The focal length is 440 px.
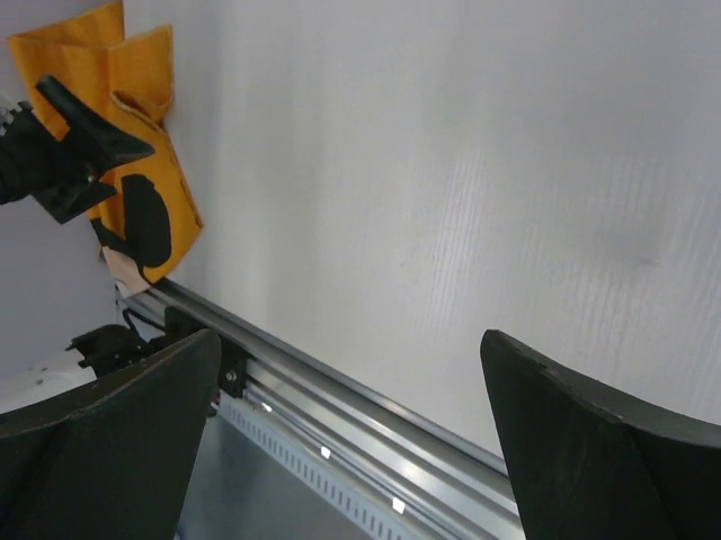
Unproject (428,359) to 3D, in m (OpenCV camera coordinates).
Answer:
(0.056, 0.071, 0.365)

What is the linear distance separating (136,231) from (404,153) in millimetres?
524

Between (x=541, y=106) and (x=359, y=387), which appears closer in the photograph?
(x=541, y=106)

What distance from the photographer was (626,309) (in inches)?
10.35

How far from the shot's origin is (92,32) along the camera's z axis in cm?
65.2

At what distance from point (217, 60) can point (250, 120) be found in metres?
0.09

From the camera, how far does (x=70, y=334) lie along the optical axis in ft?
2.53

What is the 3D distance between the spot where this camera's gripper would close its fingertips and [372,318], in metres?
0.25

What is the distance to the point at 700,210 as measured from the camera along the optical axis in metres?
0.23

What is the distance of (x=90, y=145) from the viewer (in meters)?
0.44

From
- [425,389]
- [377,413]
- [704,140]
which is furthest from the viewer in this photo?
[377,413]

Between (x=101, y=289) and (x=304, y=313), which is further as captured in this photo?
(x=101, y=289)

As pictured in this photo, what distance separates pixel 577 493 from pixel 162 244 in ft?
2.15

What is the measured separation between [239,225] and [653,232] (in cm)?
40.7

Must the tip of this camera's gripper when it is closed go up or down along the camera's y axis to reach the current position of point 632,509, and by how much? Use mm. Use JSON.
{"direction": "down", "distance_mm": 17}

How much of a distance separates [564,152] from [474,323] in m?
0.13

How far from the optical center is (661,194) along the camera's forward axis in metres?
0.24

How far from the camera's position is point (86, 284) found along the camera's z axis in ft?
2.52

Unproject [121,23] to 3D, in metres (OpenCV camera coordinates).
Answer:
(-0.355, -0.373, 0.647)

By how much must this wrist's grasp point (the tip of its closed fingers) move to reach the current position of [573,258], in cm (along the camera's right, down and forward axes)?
(13.9, -3.0, 12.9)

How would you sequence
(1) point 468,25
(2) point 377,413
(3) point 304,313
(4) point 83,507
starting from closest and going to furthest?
(4) point 83,507
(1) point 468,25
(2) point 377,413
(3) point 304,313

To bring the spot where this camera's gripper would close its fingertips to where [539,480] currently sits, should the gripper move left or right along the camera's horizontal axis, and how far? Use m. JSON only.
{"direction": "right", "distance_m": 0.046}

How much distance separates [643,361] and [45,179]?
53.3 cm

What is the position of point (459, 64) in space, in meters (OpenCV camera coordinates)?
(0.069, -0.146, 0.306)

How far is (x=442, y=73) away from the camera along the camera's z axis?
1.036ft

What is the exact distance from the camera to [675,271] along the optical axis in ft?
0.80

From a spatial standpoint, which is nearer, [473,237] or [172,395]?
[172,395]
